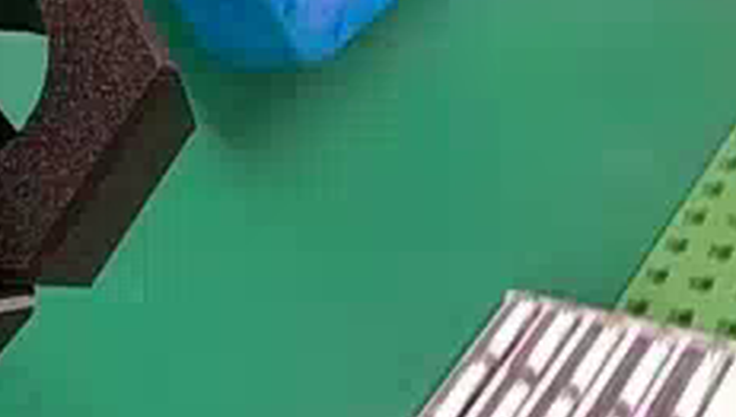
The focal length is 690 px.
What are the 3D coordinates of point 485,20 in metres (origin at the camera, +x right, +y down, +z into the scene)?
(0.102, -0.166, 0.625)

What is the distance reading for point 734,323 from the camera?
0.72 meters

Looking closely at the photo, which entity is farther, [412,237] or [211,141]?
[412,237]

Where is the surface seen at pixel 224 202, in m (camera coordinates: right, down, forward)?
(-0.102, -0.004, 0.479)

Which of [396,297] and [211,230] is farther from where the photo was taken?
[396,297]

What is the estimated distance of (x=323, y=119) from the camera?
1.720 ft

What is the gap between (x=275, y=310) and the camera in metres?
0.51

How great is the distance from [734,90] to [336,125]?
0.65 m

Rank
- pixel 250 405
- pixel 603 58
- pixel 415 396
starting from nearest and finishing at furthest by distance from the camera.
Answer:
pixel 250 405 → pixel 415 396 → pixel 603 58

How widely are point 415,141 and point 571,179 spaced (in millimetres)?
225

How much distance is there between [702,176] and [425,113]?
489 mm

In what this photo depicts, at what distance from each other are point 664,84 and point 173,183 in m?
0.61

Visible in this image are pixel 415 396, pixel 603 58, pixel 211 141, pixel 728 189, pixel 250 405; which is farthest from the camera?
pixel 728 189

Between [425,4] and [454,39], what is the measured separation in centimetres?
4.2

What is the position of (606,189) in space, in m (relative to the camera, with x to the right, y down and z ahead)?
(0.258, -0.020, 0.774)

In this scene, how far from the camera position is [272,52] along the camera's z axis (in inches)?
15.68

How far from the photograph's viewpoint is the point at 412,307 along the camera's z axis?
605 millimetres

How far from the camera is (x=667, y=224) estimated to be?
2.833 ft

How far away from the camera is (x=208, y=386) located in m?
0.48

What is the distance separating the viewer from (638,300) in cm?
80.0

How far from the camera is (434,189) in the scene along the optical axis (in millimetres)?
606

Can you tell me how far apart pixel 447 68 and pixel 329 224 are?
0.17 metres

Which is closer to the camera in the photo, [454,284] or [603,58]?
[454,284]
